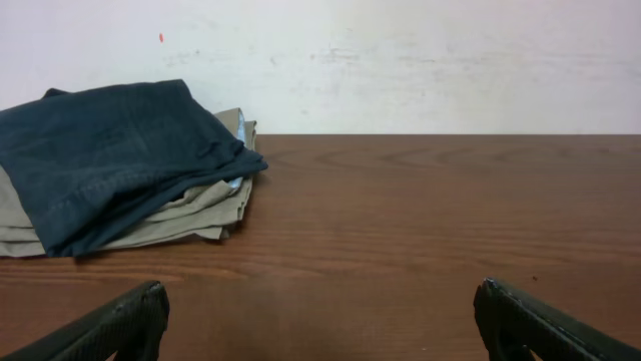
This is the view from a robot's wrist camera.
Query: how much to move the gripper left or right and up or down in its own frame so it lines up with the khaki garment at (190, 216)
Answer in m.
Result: left: 0.144 metres, down: 0.118 metres
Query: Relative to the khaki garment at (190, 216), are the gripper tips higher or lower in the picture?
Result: lower
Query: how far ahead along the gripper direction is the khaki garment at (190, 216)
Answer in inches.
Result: 9.1 inches
